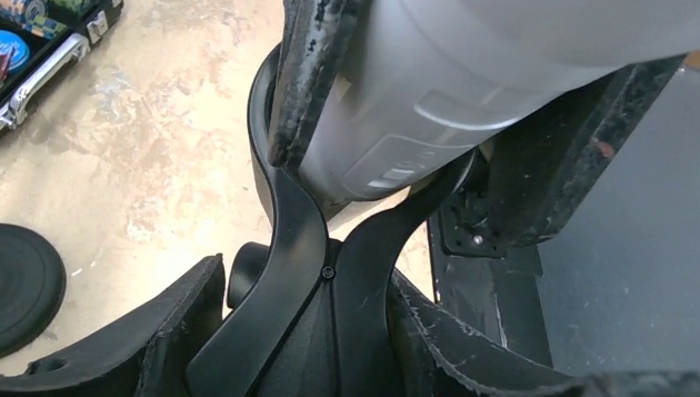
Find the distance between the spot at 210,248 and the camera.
43.0 cm
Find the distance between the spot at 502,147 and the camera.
8.7 cm
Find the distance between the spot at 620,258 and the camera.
55.6 cm
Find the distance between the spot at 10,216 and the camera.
39.1 cm
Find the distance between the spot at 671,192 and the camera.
63.8 cm
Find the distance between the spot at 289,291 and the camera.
9.9 cm
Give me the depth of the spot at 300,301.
9.9 cm
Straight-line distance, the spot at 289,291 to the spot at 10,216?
40.4 cm
